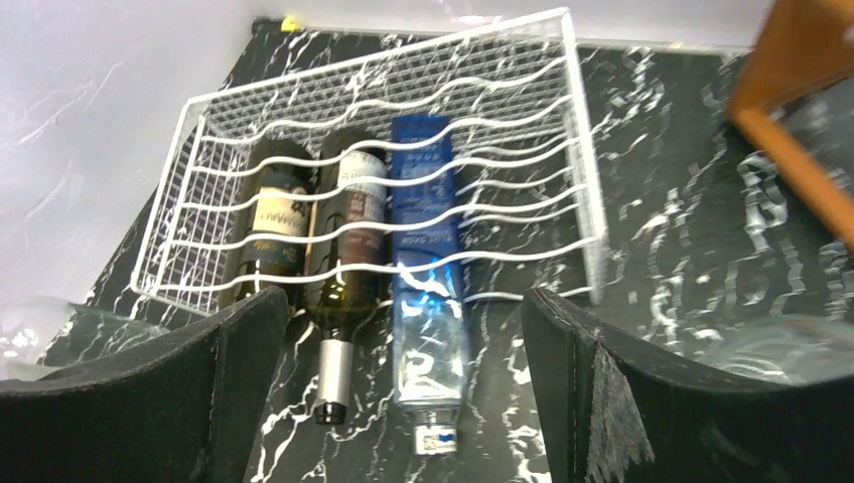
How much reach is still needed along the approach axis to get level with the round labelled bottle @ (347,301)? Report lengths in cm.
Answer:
Close to 13.3 cm.
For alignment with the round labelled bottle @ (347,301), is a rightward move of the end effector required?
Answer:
nope
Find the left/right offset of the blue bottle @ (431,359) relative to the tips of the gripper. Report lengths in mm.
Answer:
12 mm right, more or less.
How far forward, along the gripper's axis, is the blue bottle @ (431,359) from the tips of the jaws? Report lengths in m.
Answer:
About 0.069 m.
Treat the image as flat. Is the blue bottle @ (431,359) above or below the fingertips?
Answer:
The blue bottle @ (431,359) appears below the fingertips in the image.
